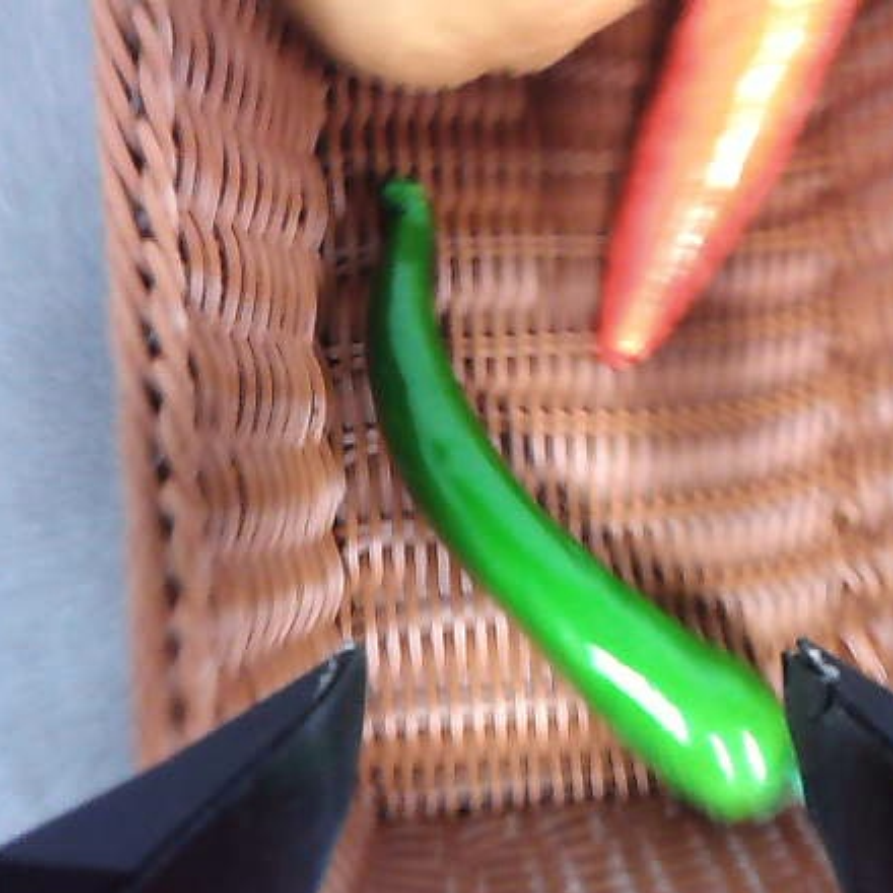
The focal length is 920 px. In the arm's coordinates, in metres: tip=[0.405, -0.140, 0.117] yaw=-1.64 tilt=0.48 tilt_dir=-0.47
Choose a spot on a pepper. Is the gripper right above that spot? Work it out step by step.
Pepper: pixel (546, 559)
Spot straight below the gripper: (516, 638)
Gap right in the picture ~ 0.006 m
Gap up in the picture ~ 0.017 m
Picture right, in the arm's axes = (cos(yaw), sin(yaw)) = (cos(-1.64), sin(-1.64)) = (-0.069, -0.998)
Picture up, in the arm's axes = (-sin(yaw), cos(yaw)) = (0.998, -0.069)
Move = gap right * picture right + gap up * picture up = 0.006 * (-0.069, -0.998) + 0.017 * (0.998, -0.069) = (0.017, -0.007) m
New position = tip + move = (0.405, -0.140) + (0.017, -0.007) = (0.422, -0.147) m
Length of the move = sqrt(0.017**2 + (-0.007)**2) = 0.018 m
Lined up (within 0.02 m)? 0.018 < 0.02, so yes
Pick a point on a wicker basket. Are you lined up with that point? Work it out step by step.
Wicker basket: pixel (222, 510)
Spot straight below the gripper: (516, 638)
Gap right in the picture ~ -0.056 m
Gap up in the picture ~ 0.026 m
Picture right, in the arm's axes = (cos(yaw), sin(yaw)) = (cos(-1.64), sin(-1.64)) = (-0.069, -0.998)
Picture up, in the arm's axes = (-sin(yaw), cos(yaw)) = (0.998, -0.069)
Move = gap right * picture right + gap up * picture up = -0.056 * (-0.069, -0.998) + 0.026 * (0.998, -0.069) = (0.030, 0.054) m
New position = tip + move = (0.405, -0.140) + (0.030, 0.054) = (0.435, -0.086) m
Length of the move = sqrt(0.030**2 + 0.054**2) = 0.062 m
Lined up (within 0.02 m)? 0.062 >= 0.02, so no
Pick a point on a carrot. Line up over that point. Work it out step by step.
Carrot: pixel (717, 171)
Spot straight below the gripper: (516, 638)
Gap right in the picture ~ 0.045 m
Gap up in the picture ~ 0.104 m
Picture right, in the arm's axes = (cos(yaw), sin(yaw)) = (cos(-1.64), sin(-1.64)) = (-0.069, -0.998)
Picture up, in the arm's axes = (-sin(yaw), cos(yaw)) = (0.998, -0.069)
Move = gap right * picture right + gap up * picture up = 0.045 * (-0.069, -0.998) + 0.104 * (0.998, -0.069) = (0.101, -0.052) m
New position = tip + move = (0.405, -0.140) + (0.101, -0.052) = (0.506, -0.192) m
Length of the move = sqrt(0.101**2 + (-0.052)**2) = 0.114 m
Lined up before moving (within 0.02 m)? 0.114 >= 0.02, so no
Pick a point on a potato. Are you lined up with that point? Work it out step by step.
Potato: pixel (453, 31)
Spot straight below the gripper: (516, 638)
Gap right in the picture ~ -0.015 m
Gap up in the picture ~ 0.123 m
Picture right, in the arm's axes = (cos(yaw), sin(yaw)) = (cos(-1.64), sin(-1.64)) = (-0.069, -0.998)
Picture up, in the arm's axes = (-sin(yaw), cos(yaw)) = (0.998, -0.069)
Move = gap right * picture right + gap up * picture up = -0.015 * (-0.069, -0.998) + 0.123 * (0.998, -0.069) = (0.124, 0.006) m
New position = tip + move = (0.405, -0.140) + (0.124, 0.006) = (0.529, -0.134) m
Length of the move = sqrt(0.124**2 + 0.006**2) = 0.124 m
Lined up (within 0.02 m)? 0.124 >= 0.02, so no
